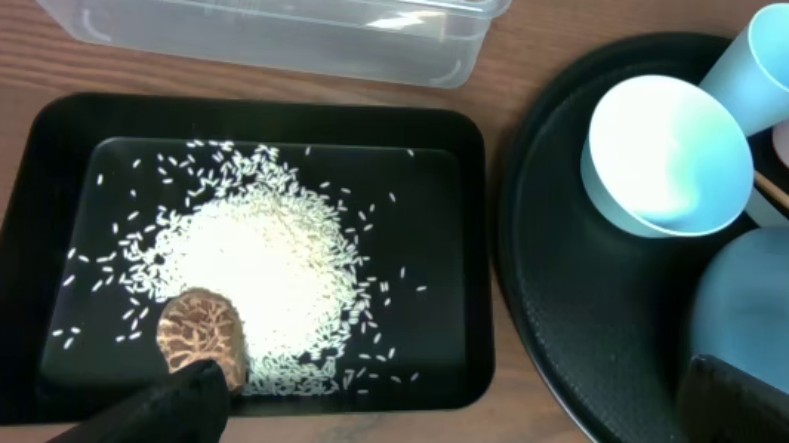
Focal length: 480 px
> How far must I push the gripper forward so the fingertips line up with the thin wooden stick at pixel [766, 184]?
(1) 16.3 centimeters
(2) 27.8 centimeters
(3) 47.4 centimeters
(2) 27.8 centimeters
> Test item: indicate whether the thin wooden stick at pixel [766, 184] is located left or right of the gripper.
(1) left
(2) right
(2) right
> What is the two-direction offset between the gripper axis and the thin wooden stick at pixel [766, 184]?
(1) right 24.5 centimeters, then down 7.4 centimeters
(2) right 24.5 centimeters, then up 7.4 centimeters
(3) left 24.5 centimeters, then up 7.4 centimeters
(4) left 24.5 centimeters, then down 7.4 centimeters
(1) right 24.5 centimeters, then down 7.4 centimeters
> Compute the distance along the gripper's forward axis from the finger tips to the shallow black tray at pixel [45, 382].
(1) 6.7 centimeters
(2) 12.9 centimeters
(2) 12.9 centimeters
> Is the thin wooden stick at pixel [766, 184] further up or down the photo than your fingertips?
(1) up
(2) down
(1) up
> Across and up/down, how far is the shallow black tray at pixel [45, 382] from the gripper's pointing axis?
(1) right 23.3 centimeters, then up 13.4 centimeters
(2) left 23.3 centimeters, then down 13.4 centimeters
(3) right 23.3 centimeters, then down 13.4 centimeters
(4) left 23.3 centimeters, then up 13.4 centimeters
(2) left 23.3 centimeters, then down 13.4 centimeters
